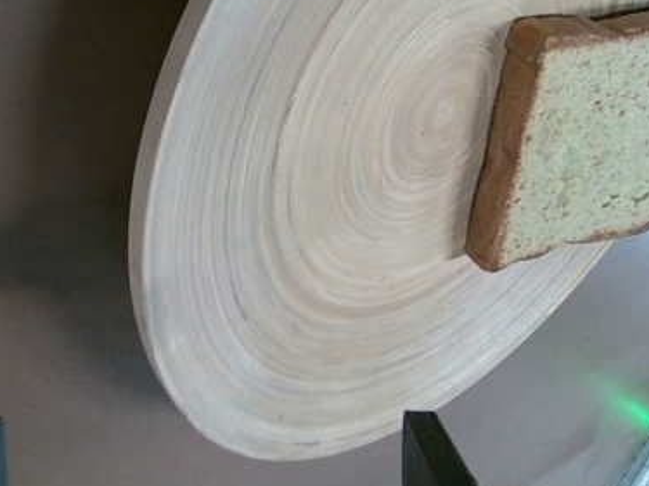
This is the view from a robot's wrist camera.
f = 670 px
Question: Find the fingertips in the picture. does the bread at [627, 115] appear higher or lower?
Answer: In the picture, the bread at [627, 115] appears higher than the fingertips.

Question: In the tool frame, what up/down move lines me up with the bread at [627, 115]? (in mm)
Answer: Go 76 millimeters up.

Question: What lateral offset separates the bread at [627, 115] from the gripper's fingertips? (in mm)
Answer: Looks like 173 millimeters to the right.

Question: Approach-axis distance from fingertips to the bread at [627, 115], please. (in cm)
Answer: 13.0 centimeters along the approach axis.

